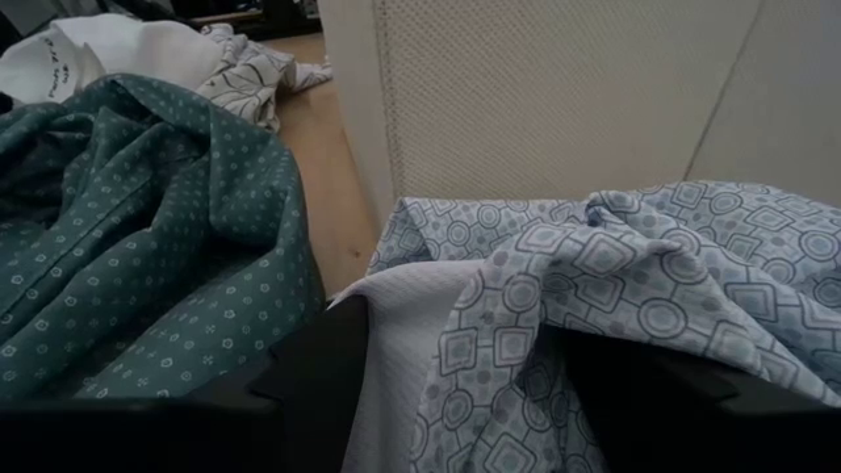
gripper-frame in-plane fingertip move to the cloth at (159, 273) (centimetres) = 12.6 left, 2.3 down
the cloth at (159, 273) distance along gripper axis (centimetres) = 7.0
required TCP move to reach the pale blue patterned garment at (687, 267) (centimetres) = 3.1 right, 2.8 up, 3.4 back
